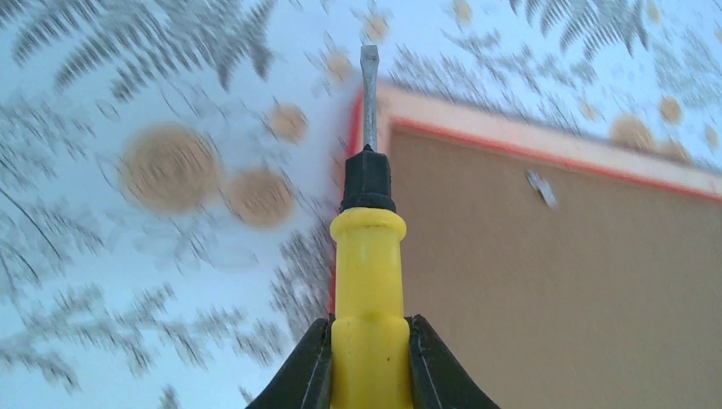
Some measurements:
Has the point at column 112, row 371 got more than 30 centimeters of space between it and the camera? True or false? false
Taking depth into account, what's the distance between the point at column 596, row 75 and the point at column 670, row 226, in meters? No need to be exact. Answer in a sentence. Measured point to point, the point at column 596, row 75 and the point at column 670, row 226 are 0.12 meters apart.
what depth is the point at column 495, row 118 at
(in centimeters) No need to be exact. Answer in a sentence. Relative to the camera, the point at column 495, row 118 sits at a depth of 22 centimeters.
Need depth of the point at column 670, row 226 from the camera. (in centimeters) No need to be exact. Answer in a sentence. The point at column 670, row 226 lies at roughly 25 centimeters from the camera.
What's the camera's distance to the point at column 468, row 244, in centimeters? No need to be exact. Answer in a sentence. The camera sees the point at column 468, row 244 at a depth of 20 centimeters.
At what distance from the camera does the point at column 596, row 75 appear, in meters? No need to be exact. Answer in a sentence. The distance from the camera to the point at column 596, row 75 is 0.25 meters.
